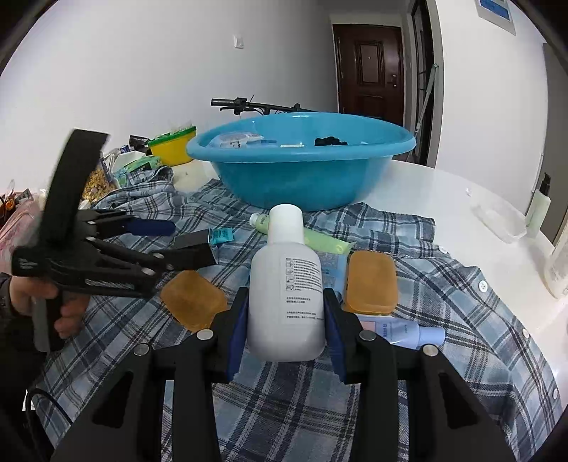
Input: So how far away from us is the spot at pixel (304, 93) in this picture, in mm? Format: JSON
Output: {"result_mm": 2028}
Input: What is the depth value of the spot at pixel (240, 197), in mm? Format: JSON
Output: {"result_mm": 291}
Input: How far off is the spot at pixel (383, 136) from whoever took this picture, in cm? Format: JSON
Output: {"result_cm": 32.3}
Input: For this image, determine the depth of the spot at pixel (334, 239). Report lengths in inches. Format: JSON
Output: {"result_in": 8.4}
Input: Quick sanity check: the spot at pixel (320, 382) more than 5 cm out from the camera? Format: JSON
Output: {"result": true}
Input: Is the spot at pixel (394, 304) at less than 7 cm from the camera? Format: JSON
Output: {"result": false}
